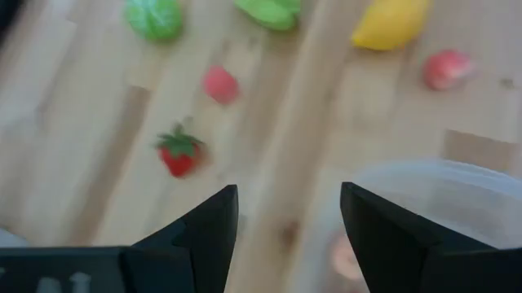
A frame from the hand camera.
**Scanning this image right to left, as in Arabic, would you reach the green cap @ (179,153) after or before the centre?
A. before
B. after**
B

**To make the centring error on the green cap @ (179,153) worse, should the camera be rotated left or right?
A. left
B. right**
B

